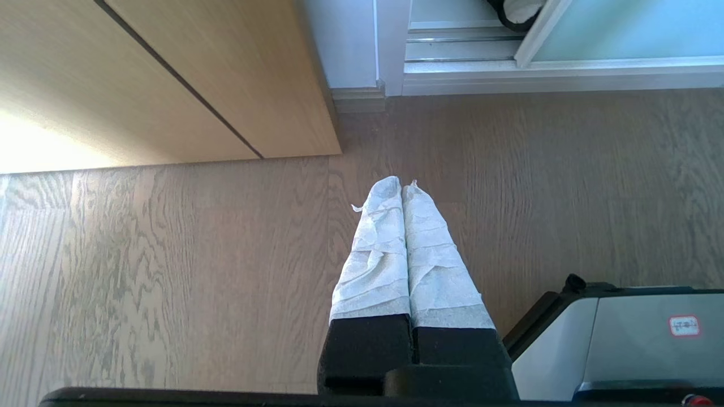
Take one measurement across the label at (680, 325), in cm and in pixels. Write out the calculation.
Physical size ≈ 3.3 cm
Endpoints: (670, 326), (698, 325)
Size in pixels = √((698 − 670)² + (326 − 325)²) = 28 px
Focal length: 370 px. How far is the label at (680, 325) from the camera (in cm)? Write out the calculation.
Distance = focal length × physical size / size in pixels = 370 × 3.3 / 28 = 43.6 cm
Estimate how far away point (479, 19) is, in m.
0.728
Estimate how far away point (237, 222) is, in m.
0.739
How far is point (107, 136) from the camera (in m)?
0.590
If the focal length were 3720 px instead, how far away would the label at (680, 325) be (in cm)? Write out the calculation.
Distance = focal length × physical size / size in pixels = 3720 × 3.3 / 28 = 438.4 cm
